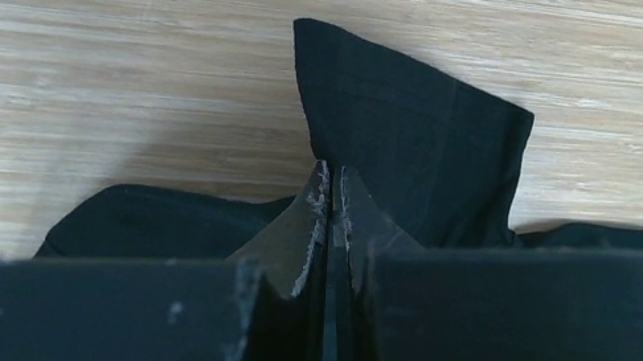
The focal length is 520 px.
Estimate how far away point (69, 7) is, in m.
0.223
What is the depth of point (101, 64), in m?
0.229
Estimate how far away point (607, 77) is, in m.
0.273
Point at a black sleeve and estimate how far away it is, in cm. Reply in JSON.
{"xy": [412, 135], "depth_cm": 25.8}
